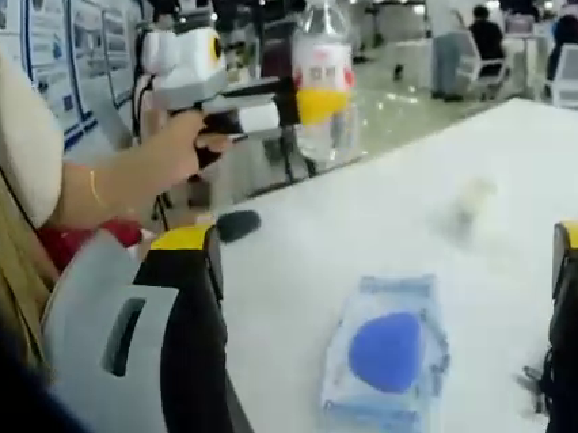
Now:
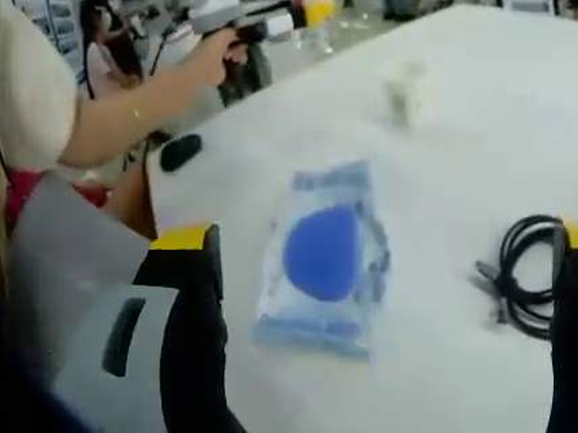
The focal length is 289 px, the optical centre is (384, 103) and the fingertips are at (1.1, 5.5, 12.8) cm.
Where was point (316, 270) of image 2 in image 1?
[380, 366]
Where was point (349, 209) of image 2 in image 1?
[413, 316]
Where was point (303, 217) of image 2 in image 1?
[369, 320]
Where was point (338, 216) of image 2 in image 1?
[403, 321]
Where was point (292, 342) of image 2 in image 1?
[353, 424]
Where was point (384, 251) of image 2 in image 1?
[444, 355]
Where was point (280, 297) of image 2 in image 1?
[344, 387]
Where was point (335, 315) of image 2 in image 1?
[396, 404]
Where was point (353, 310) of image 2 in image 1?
[413, 401]
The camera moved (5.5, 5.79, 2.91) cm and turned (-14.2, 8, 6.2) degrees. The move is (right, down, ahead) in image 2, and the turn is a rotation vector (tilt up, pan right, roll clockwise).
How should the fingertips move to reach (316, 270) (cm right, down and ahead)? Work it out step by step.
Match in image 1: (380, 366)
Lens distortion: too large to triangulate
Estimated depth ~ 23.3 cm
Right of the camera ~ -6.4 cm
Down from the camera ~ 15.8 cm
From the fingertips = (right, down, depth) - fingertips = (-6.4, 15.8, 23.3) - (1.1, 5.5, 12.8) = (-7.5, 10.3, 10.5) cm
Between the fingers? no
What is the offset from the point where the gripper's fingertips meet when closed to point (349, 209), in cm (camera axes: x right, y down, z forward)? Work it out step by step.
Match in image 1: (413, 316)
Lens distortion: too large to triangulate
Estimated depth ~ 29.7 cm
Right of the camera ~ -3.8 cm
Down from the camera ~ 11.6 cm
From the fingertips = (right, down, depth) - fingertips = (-3.8, 11.6, 29.7) - (1.1, 5.5, 12.8) = (-4.9, 6.1, 16.9) cm
Between the fingers? no
